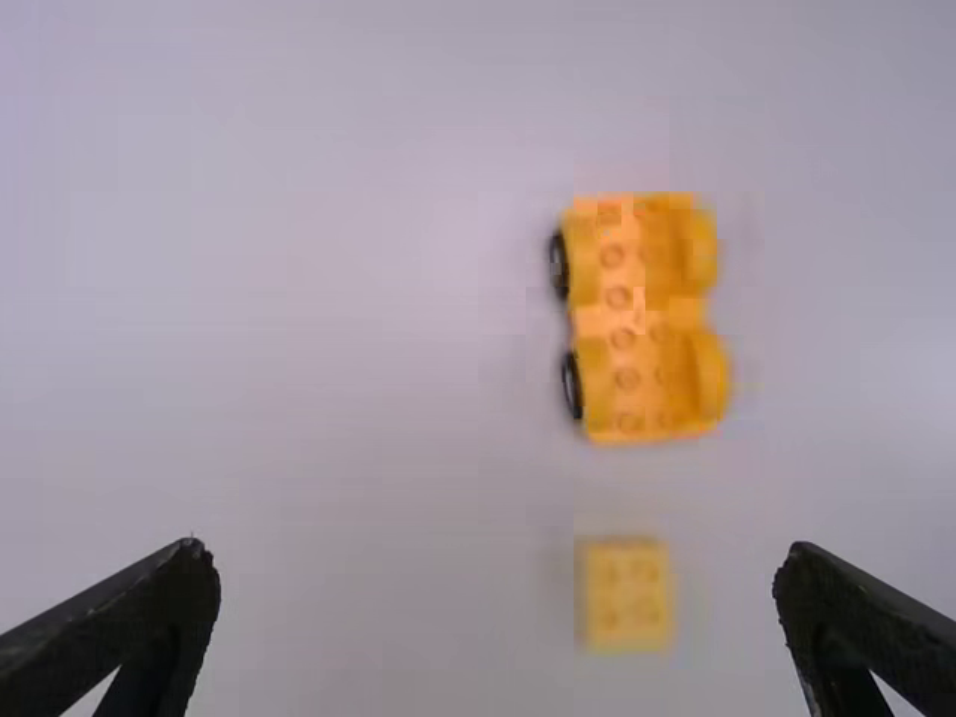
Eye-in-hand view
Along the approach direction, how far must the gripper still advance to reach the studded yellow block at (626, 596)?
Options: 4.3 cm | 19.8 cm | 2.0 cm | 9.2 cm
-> 9.2 cm
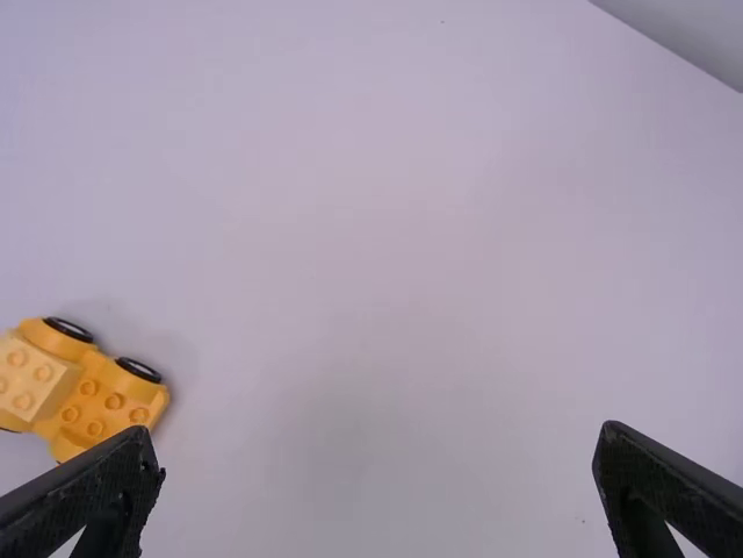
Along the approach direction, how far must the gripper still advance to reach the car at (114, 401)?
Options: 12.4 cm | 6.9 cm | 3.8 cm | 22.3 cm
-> 12.4 cm
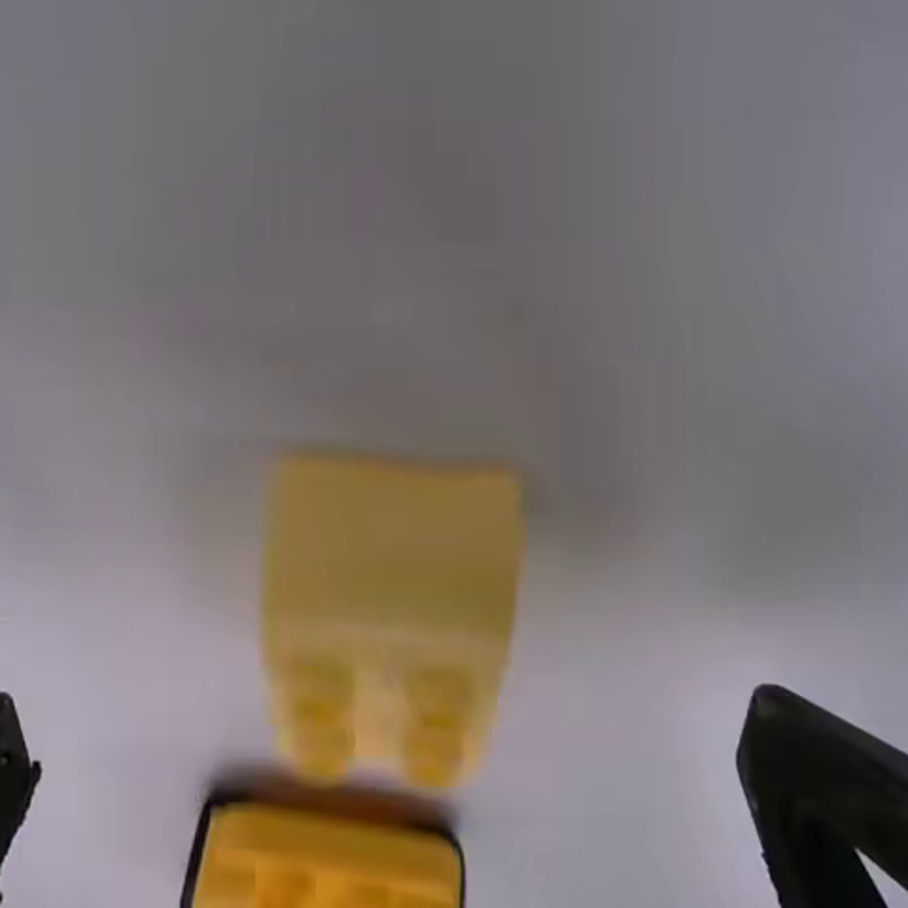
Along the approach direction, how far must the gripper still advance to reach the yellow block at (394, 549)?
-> 0.8 cm
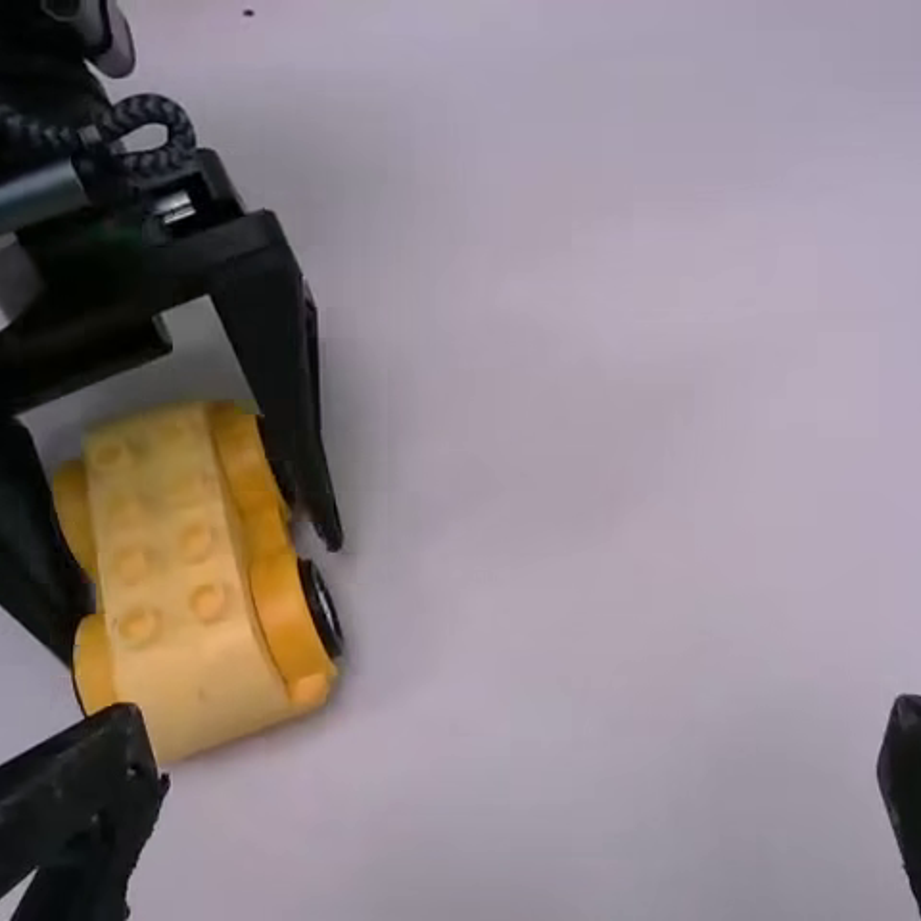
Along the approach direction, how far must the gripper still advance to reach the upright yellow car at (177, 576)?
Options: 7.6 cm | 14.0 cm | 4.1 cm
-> 7.6 cm
